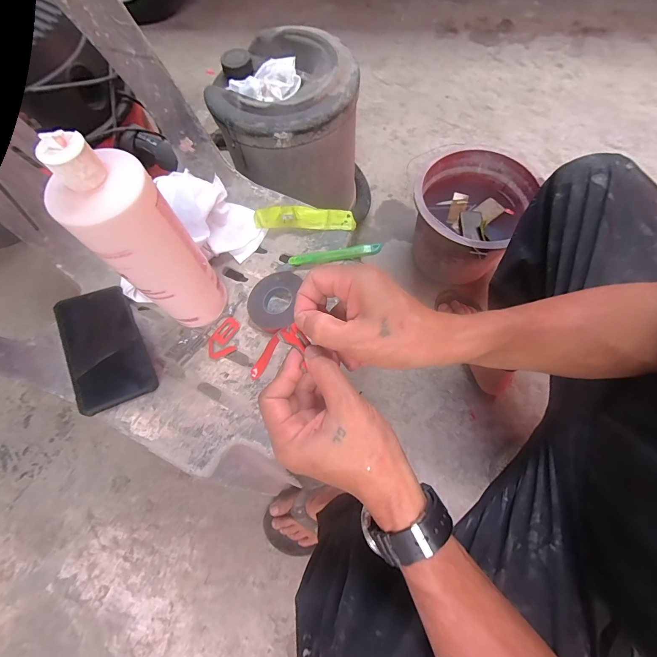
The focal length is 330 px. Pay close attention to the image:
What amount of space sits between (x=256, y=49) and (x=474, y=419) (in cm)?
90.4

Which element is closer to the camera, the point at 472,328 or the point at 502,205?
the point at 472,328

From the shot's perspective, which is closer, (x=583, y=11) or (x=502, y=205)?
(x=502, y=205)

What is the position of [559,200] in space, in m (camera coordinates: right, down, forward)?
(0.309, -0.172, 0.443)

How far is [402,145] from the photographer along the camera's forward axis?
3.404 feet

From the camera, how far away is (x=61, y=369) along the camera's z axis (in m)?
0.400

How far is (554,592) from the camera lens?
1.004 feet

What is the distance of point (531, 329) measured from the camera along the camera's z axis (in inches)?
10.42

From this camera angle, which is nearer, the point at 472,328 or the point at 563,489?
the point at 472,328

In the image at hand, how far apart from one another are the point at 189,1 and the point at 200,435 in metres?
1.694

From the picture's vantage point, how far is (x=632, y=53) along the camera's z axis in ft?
3.613

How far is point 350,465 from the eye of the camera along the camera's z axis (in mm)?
225

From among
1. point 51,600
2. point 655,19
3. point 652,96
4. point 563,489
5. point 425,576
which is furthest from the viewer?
point 655,19

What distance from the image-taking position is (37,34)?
0.494 metres

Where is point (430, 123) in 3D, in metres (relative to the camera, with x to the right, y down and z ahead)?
(0.330, -0.660, 1.065)

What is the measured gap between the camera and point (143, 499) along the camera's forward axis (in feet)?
2.284

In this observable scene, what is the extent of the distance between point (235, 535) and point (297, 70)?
90.1 centimetres

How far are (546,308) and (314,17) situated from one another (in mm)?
1579

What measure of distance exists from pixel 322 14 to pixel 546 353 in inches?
63.86

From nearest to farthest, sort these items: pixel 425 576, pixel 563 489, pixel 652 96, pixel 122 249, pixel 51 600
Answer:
1. pixel 425 576
2. pixel 122 249
3. pixel 563 489
4. pixel 51 600
5. pixel 652 96

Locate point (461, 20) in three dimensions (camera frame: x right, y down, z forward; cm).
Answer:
(49.4, -114.5, 123.1)

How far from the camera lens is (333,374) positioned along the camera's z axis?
24.8 cm

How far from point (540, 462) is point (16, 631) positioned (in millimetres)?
953
